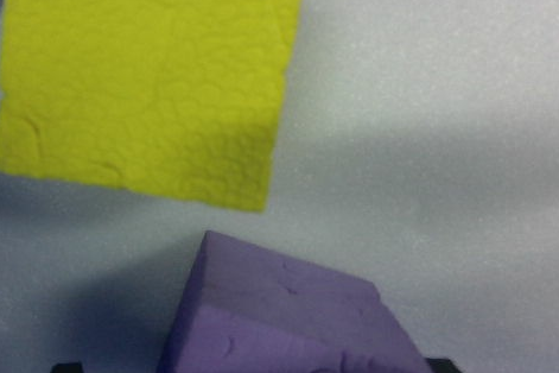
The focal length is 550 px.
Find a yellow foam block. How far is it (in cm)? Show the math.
Pixel: (150, 10)
Endpoints: (4, 23), (285, 66)
Size in pixels = √((285 − 4)² + (66 − 23)²) = 284 px
Physical size ≈ 5.8 cm
Distance = focal length × physical size ÷ size in pixels = 550 × 5.8 ÷ 284 = 11.2 cm
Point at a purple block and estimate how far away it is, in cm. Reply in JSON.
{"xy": [287, 362], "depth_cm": 12.6}
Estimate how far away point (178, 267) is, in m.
0.18
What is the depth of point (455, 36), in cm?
17.2
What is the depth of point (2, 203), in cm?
18.0
